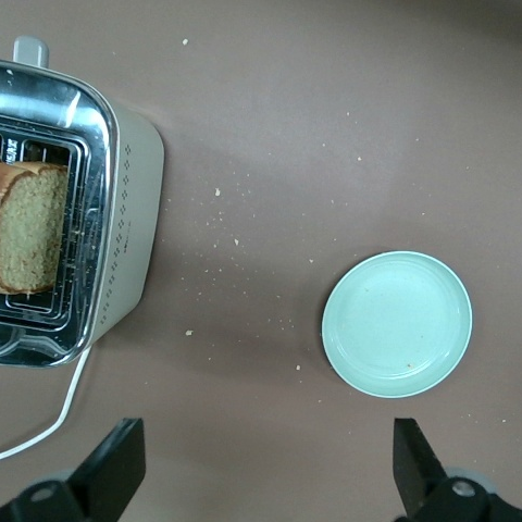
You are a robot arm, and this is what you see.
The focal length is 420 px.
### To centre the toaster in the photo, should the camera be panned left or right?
left

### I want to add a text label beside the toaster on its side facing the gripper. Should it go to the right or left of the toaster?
right

